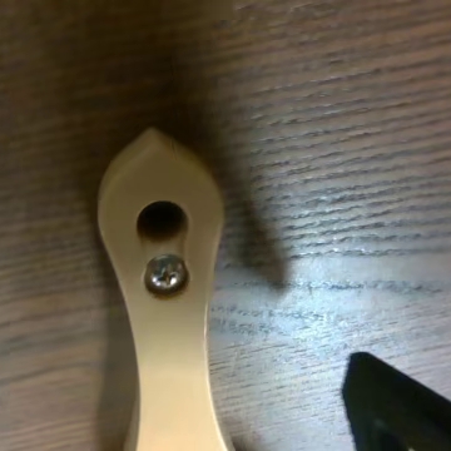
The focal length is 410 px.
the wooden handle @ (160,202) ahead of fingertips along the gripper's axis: 0.008 metres
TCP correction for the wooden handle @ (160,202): left by 0.001 metres, up by 0.039 metres
